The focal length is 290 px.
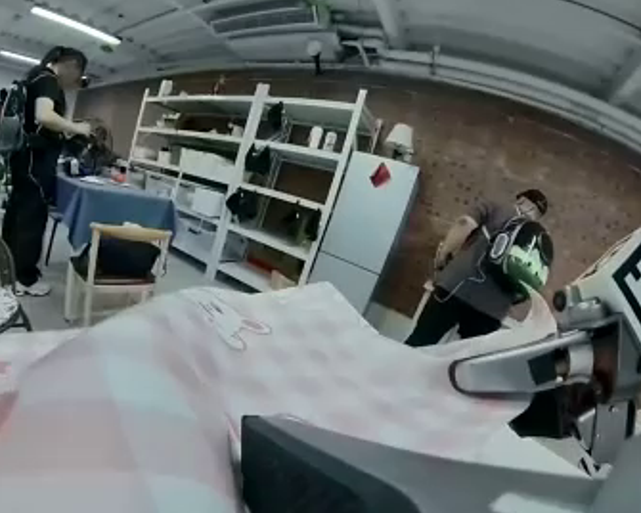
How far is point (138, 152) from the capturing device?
10.355 feet

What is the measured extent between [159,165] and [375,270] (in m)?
2.662

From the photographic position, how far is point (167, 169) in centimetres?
306.5

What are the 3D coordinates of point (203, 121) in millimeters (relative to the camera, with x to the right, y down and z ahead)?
(-1331, -1689, 3188)

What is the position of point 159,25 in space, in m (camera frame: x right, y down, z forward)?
(-1.783, -3.020, 2.780)

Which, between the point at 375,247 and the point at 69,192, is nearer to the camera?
the point at 69,192

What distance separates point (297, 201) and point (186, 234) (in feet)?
4.217

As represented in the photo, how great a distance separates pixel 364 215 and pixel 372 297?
2.100ft

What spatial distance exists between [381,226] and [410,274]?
76.4 cm

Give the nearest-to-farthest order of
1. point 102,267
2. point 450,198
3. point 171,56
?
1. point 102,267
2. point 450,198
3. point 171,56

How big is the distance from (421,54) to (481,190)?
1.236 m

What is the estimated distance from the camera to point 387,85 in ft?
9.150

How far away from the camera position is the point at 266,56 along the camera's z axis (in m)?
2.997

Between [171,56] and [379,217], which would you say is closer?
[379,217]

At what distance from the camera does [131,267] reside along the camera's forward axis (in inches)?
45.07

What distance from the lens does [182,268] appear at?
104.97 inches

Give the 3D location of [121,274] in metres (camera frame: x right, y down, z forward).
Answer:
(-0.912, 0.074, 1.126)

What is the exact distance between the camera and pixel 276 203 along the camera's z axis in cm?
309.6

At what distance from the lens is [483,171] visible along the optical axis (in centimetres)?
254.1

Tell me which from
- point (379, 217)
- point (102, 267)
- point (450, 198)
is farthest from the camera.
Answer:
point (450, 198)

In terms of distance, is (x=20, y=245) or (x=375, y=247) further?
(x=375, y=247)

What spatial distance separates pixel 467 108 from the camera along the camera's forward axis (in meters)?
2.556

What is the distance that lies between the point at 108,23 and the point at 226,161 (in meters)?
2.829
